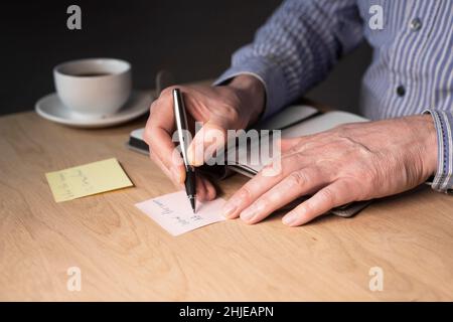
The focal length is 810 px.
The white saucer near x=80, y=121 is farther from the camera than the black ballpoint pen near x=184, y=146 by 0.16 m.
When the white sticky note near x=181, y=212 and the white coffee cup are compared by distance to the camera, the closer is the white sticky note.
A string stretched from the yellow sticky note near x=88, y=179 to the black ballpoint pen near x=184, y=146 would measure 0.11 m.
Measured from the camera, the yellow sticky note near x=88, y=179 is 0.84 m away.
